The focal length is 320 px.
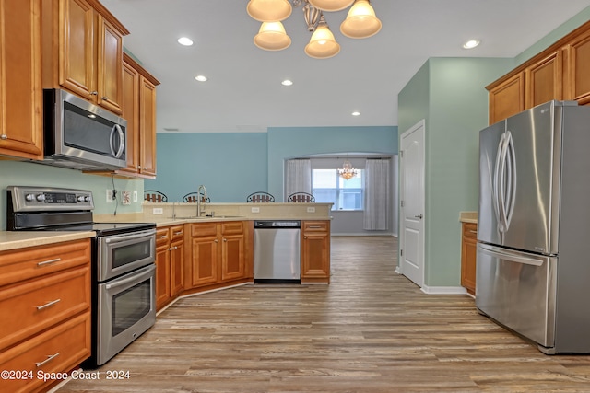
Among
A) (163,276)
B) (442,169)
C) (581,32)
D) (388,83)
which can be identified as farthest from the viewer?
(388,83)

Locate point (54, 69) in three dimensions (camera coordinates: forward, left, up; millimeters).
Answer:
(1956, 1473, 780)

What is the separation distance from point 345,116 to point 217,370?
569cm

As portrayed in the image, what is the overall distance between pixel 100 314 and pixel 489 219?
10.1 feet

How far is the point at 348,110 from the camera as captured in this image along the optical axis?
6.29 metres

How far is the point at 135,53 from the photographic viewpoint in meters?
3.70

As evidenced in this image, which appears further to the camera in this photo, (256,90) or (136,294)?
(256,90)

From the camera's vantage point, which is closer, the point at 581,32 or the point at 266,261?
the point at 581,32

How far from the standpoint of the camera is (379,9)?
2783mm

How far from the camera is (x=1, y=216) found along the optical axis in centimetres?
201

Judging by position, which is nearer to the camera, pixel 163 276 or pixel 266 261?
pixel 163 276

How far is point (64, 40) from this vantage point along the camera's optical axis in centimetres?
200

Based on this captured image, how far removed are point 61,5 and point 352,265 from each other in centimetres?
480

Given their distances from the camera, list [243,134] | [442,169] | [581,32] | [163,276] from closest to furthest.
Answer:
[581,32] < [163,276] < [442,169] < [243,134]

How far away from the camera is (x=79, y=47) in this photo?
213 cm

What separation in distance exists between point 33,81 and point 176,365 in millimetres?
1921

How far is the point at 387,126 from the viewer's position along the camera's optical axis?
766 cm

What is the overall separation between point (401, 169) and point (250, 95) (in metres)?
2.72

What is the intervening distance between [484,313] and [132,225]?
10.1ft

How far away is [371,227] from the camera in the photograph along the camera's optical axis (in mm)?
10125

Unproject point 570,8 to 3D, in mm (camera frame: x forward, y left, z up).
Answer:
(2781, -2399, 1640)

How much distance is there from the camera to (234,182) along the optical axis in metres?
8.45

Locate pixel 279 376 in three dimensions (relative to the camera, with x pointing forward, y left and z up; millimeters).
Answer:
(1931, 92, -1094)
